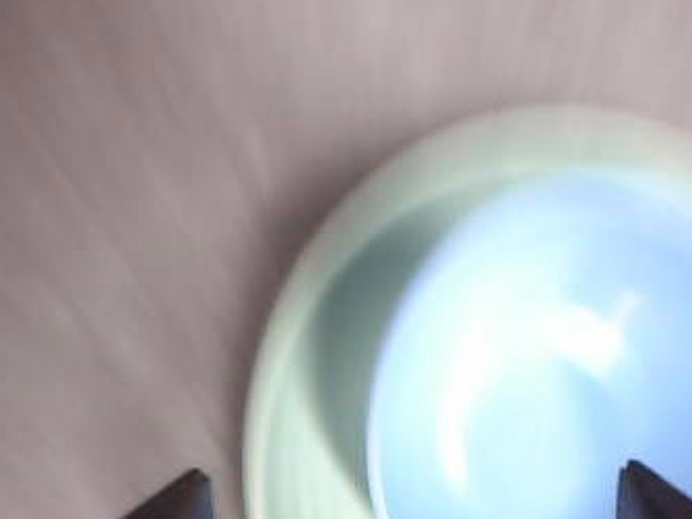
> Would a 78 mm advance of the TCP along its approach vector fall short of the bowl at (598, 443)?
yep
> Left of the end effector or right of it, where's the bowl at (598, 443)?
right
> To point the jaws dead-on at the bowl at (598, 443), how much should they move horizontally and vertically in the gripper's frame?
right 59 mm, then down 93 mm
